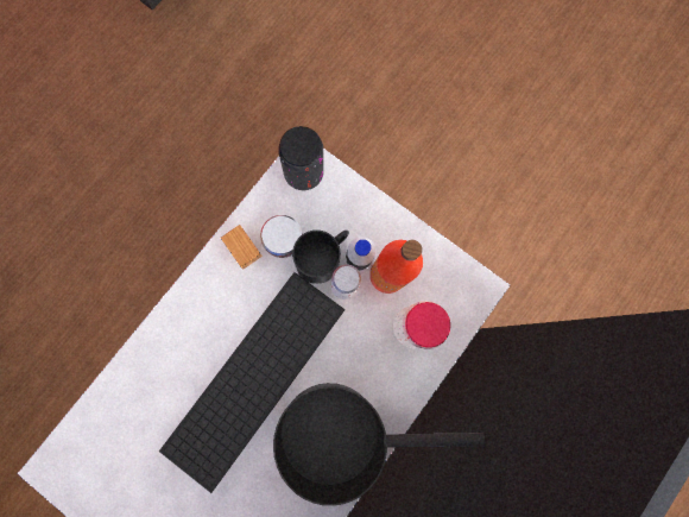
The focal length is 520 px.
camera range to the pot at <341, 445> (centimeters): 101
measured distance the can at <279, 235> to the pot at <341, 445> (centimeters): 43
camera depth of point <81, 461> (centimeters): 99
